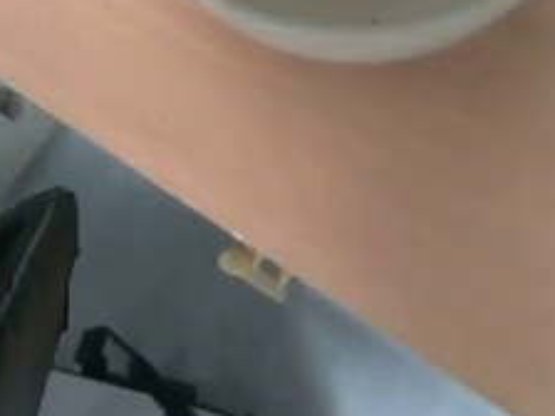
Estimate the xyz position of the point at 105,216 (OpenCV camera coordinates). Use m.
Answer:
(-0.233, 0.015, 1.121)

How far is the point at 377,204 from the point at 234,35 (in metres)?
0.082

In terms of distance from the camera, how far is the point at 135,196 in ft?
3.663

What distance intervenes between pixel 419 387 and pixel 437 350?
0.784m

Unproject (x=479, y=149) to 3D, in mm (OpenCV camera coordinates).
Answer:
(71, -20, 277)

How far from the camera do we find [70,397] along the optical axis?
940 mm

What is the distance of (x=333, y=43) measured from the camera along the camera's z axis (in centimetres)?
21.9

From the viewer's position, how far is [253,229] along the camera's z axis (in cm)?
27.9

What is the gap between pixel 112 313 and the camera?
1.096 metres

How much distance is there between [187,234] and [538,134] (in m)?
0.850

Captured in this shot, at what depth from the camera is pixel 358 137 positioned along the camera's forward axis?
0.282 meters

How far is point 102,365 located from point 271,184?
0.786 m

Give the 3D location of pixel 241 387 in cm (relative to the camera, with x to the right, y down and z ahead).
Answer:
(-4.4, 23.9, 105.1)

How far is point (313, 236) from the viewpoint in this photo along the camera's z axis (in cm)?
27.6

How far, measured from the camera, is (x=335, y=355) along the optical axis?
3.405ft

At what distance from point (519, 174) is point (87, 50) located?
0.162 m

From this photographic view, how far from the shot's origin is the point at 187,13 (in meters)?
0.300
